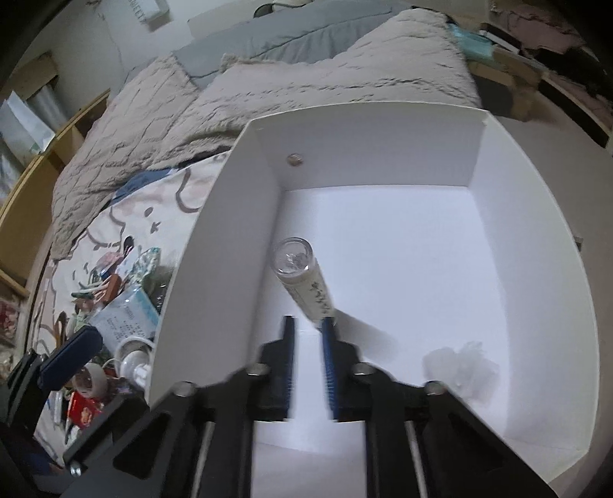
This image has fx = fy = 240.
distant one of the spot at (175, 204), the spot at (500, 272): The spot at (175, 204)
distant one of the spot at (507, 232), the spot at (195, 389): The spot at (507, 232)
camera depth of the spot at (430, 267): 21.3 centimeters
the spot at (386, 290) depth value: 21.3 centimeters
